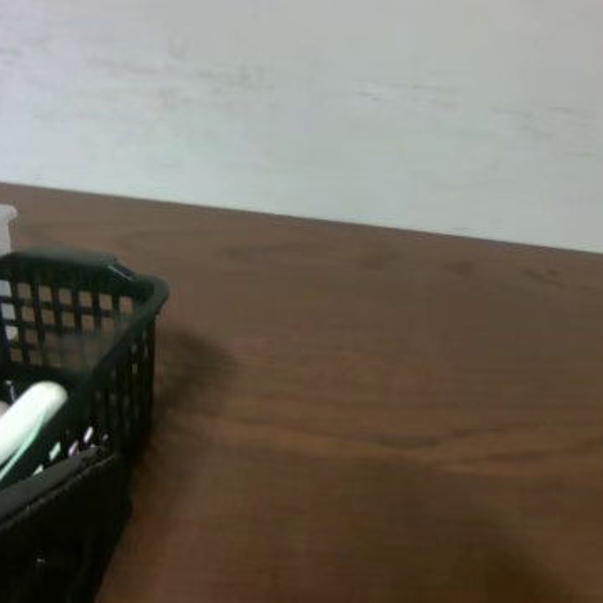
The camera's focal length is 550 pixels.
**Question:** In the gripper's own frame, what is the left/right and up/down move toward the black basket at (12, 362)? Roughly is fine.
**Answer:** Shift 0.22 m left and 0.10 m down.

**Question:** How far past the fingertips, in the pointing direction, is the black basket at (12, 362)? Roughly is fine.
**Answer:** Roughly 0.21 m.

